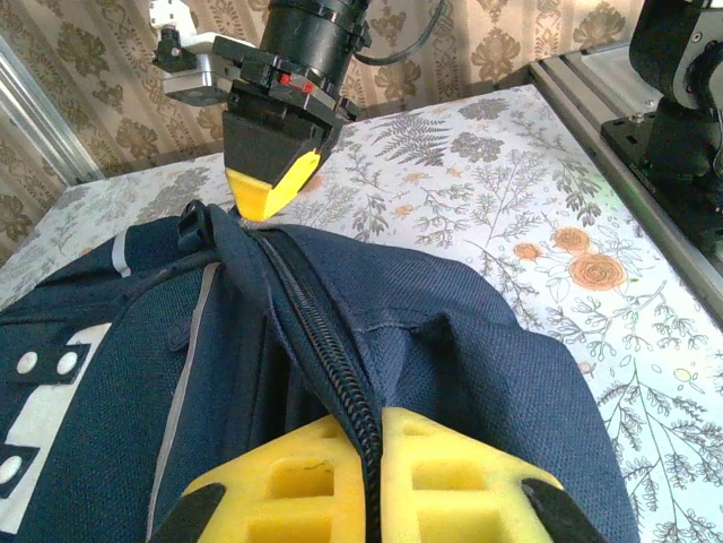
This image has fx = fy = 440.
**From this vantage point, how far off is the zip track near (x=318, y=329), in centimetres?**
Depth: 10.0 centimetres.

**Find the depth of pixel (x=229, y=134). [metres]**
Looks like 0.274 metres.

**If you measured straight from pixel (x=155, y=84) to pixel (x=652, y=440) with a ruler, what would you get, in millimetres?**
About 719 millimetres, straight-line.

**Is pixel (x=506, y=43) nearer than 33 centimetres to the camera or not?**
no

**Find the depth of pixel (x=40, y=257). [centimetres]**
About 54.6 centimetres.

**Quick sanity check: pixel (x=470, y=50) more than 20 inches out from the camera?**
yes

